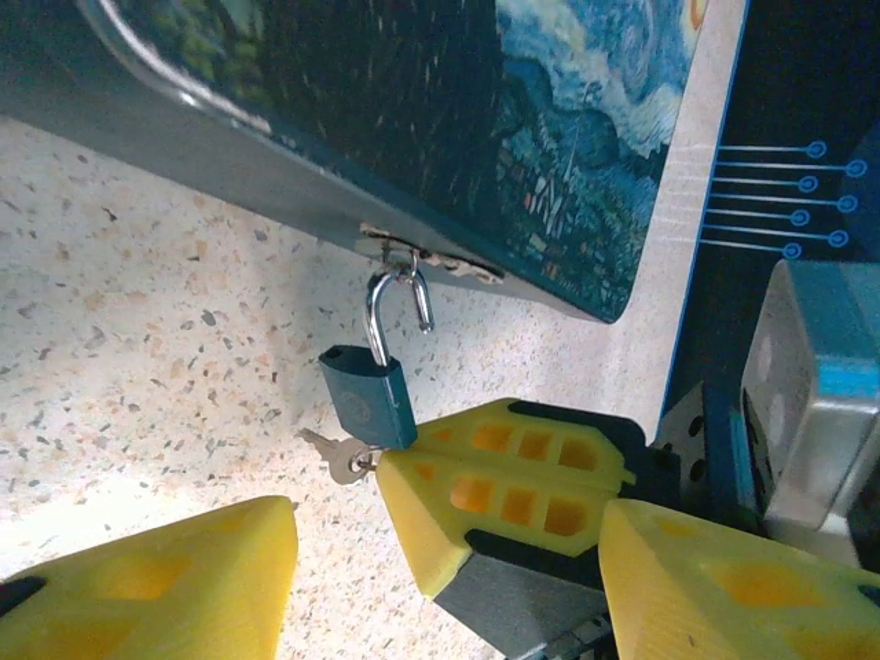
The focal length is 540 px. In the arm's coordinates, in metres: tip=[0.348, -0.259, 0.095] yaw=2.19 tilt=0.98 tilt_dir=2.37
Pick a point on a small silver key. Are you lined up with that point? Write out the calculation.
Small silver key: at (344, 454)
Going straight down, the gripper lands at: (185, 404)
Gap right in the image ≈ 0.030 m
Gap up in the image ≈ -0.020 m
Image right, in the arm's axes = (cos(yaw), sin(yaw)) = (cos(2.19), sin(2.19)) = (-0.580, 0.814)
Image up, in the arm's axes = (-sin(yaw), cos(yaw)) = (-0.814, -0.580)
Move = gap right · image right + gap up · image up = 0.030 · (-0.580, 0.814) + (-0.020) · (-0.814, -0.580) = (-0.001, 0.036) m
Goal = tip + move = (0.348, -0.259) + (-0.001, 0.036) = (0.347, -0.223) m
Distance to move = √((-0.001)² + 0.036²) = 0.036 m
Lined up (within 0.02 m)? 0.036 ≥ 0.02, so no
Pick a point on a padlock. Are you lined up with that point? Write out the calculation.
Padlock: at (365, 378)
Going straight down, the gripper lands at: (185, 404)
Gap right in the image ≈ 0.026 m
Gap up in the image ≈ 0.009 m
Image right, in the arm's axes = (cos(yaw), sin(yaw)) = (cos(2.19), sin(2.19)) = (-0.580, 0.814)
Image up, in the arm's axes = (-sin(yaw), cos(yaw)) = (-0.814, -0.580)
Move = gap right · image right + gap up · image up = 0.026 · (-0.580, 0.814) + 0.009 · (-0.814, -0.580) = (-0.022, 0.016) m
Goal = tip + move = (0.348, -0.259) + (-0.022, 0.016) = (0.326, -0.243) m
Distance to move = √((-0.022)² + 0.016²) = 0.027 m
Lined up (within 0.02 m)? 0.027 ≥ 0.02, so no
